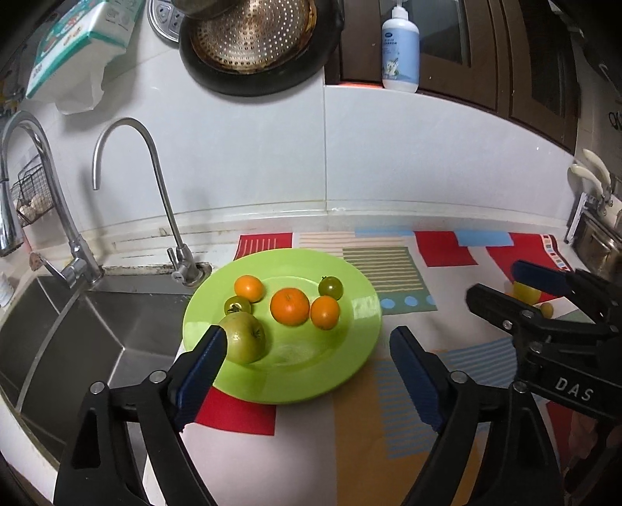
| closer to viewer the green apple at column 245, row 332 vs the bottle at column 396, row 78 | The green apple. |
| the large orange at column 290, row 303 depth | 237 mm. |
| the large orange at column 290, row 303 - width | 41 mm. |
